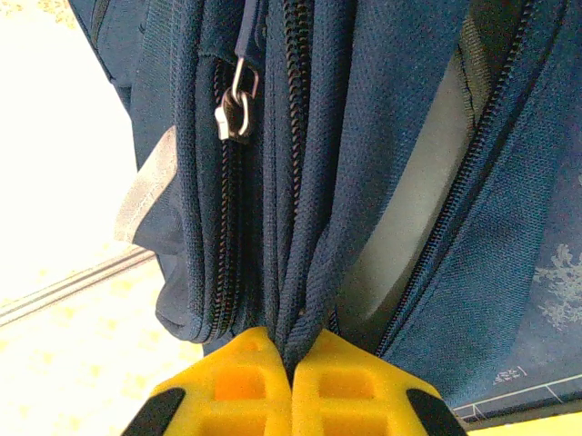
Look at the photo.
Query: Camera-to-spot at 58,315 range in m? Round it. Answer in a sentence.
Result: It's about 0.76 meters away.
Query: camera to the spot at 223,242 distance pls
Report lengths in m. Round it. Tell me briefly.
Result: Somewhere near 0.09 meters.
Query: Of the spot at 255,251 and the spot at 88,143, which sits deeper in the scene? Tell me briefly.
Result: The spot at 88,143.
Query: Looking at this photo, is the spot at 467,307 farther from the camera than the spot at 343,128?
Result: yes
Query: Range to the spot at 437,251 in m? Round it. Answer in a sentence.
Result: The camera is 0.11 meters from the spot at 437,251.
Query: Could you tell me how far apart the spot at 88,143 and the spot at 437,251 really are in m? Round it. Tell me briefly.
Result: 0.61 meters
